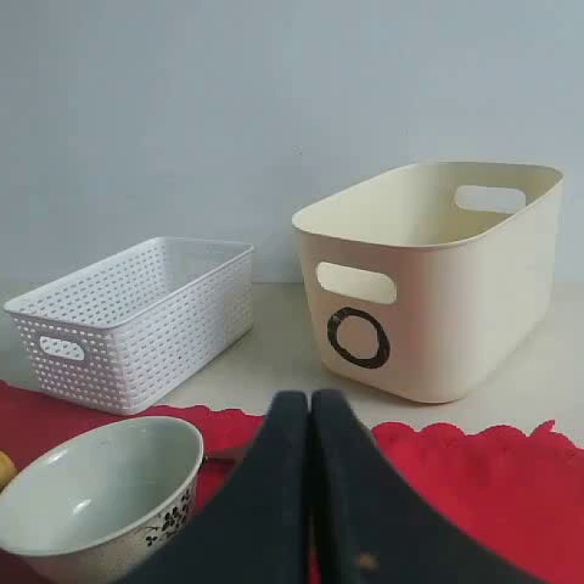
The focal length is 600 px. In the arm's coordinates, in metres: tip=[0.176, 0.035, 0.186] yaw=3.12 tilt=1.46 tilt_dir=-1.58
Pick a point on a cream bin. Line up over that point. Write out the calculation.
Cream bin: at (436, 279)
Spot straight below the gripper: below the picture
Offset right in the picture ≈ 0.086 m
Offset up in the picture ≈ 0.279 m
Picture right, in the arm's axes = (cos(yaw), sin(yaw)) = (cos(3.12), sin(3.12)) = (-1.000, 0.022)
Picture up, in the arm's axes = (-sin(yaw), cos(yaw)) = (-0.022, -1.000)
Move = offset right * picture right + offset up * picture up = 0.086 * (-1.000, 0.022) + 0.279 * (-0.022, -1.000) = (-0.092, -0.277) m
New position = tip + move = (0.176, 0.035) + (-0.092, -0.277) = (0.084, -0.242) m
Length of the move = sqrt((-0.092)^2 + (-0.277)^2) = 0.292 m
Already lined up (within 0.02 m)? 0.292 >= 0.02, so no
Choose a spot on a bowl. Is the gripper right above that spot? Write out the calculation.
Bowl: at (96, 492)
Spot straight below the gripper: below the picture
Offset right in the picture ≈ -0.160 m
Offset up in the picture ≈ 0.209 m
Picture right, in the arm's axes = (cos(yaw), sin(yaw)) = (cos(3.12), sin(3.12)) = (-1.000, 0.022)
Picture up, in the arm's axes = (-sin(yaw), cos(yaw)) = (-0.022, -1.000)
Move = offset right * picture right + offset up * picture up = -0.160 * (-1.000, 0.022) + 0.209 * (-0.022, -1.000) = (0.155, -0.213) m
New position = tip + move = (0.176, 0.035) + (0.155, -0.213) = (0.331, -0.178) m
Length of the move = sqrt(0.155^2 + (-0.213)^2) = 0.263 m
Lined up (within 0.02 m)? 0.263 >= 0.02, so no
